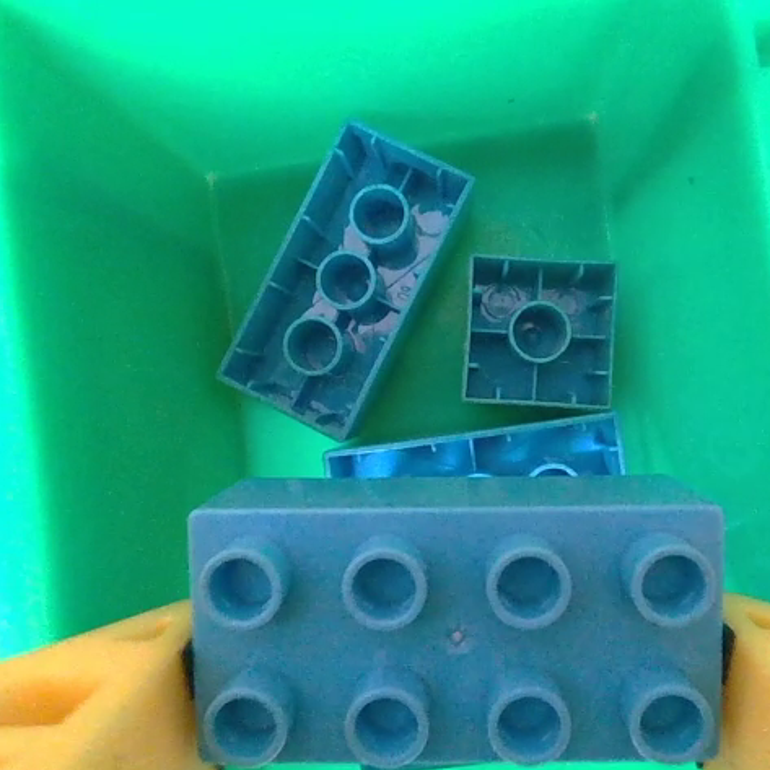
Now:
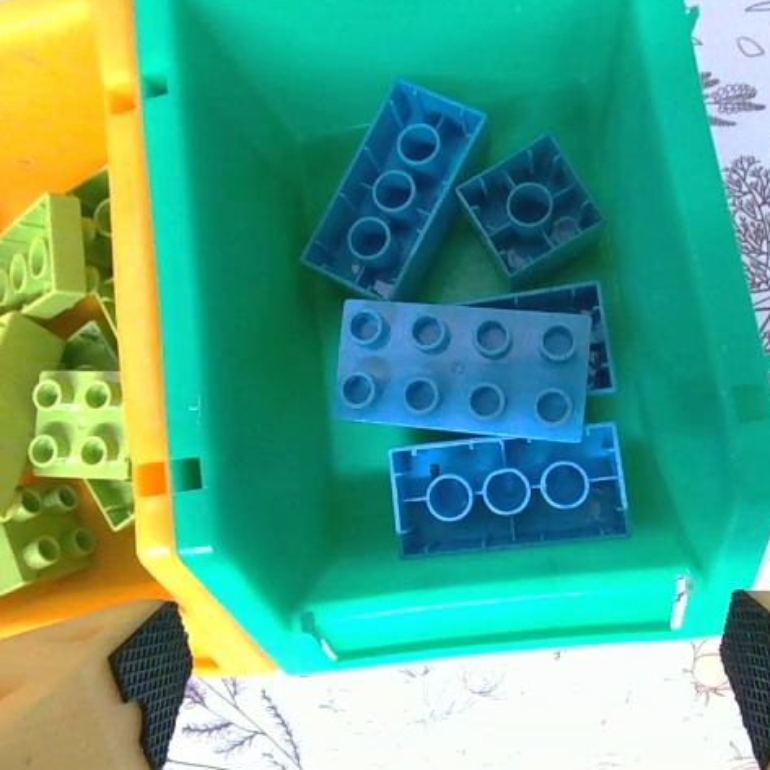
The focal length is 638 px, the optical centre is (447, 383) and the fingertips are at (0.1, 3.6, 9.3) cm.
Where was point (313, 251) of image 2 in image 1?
[234, 362]
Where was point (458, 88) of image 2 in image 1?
[427, 128]
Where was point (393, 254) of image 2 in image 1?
[344, 361]
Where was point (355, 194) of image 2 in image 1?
[291, 272]
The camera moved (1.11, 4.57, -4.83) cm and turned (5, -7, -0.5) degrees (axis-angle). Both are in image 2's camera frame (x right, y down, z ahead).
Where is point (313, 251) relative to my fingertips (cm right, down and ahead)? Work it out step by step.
Same point in image 1: (234, 362)
Lens distortion: small
With the camera's turn undone = (234, 362) rotated by (-5, 7, 0.5) degrees = (317, 416)
Parallax in y = 416 − 251 = 165 px
Pixels from centre = 416 − 383 = 33 px
Depth = (focal length × move down − pixels from centre × move ahead) ÷ parallax = (638 × 4.57 − 33 × (-4.83)) ÷ 165 = (2915.66 − (-159.39)) ÷ 165 = 3075.05 ÷ 165 = 18.6 cm
Right of the camera = (x − centre x) × depth ÷ focal length = (313 − 447) × 18.6 ÷ 638 = -3.9 cm
Down from the camera = (y − centre y) × depth ÷ focal length = (251 − 383) × 18.6 ÷ 638 = -3.8 cm
Offset = (right, down, depth) − fingertips = (-3.9, -3.8, 18.6) − (0.1, 3.6, 9.3) = (-4.0, -7.4, 9.3) cm
Would closing now pinch that exact spot? no
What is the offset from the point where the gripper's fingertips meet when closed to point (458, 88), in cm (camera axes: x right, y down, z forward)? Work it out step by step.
Same point in image 1: (427, 128)
Lens distortion: small
With the camera's turn undone = (427, 128) rotated by (-5, 7, 0.5) degrees = (507, 190)
Parallax in y = 190 − 88 = 102 px
Pixels from centre = 190 − 383 = -193 px
Depth = (focal length × move down − pixels from centre × move ahead) ÷ parallax = (638 × 4.57 − (-193) × (-4.83)) ÷ 102 = (2915.66 − 932.19) ÷ 102 = 1983.47 ÷ 102 = 19.4 cm
Right of the camera = (x − centre x) × depth ÷ focal length = (458 − 447) × 19.4 ÷ 638 = 0.3 cm
Down from the camera = (y − centre y) × depth ÷ focal length = (88 − 383) × 19.4 ÷ 638 = -9.0 cm
Offset = (right, down, depth) − fingertips = (0.3, -9.0, 19.4) − (0.1, 3.6, 9.3) = (0.2, -12.6, 10.1) cm
Would closing now pinch that exact spot? no
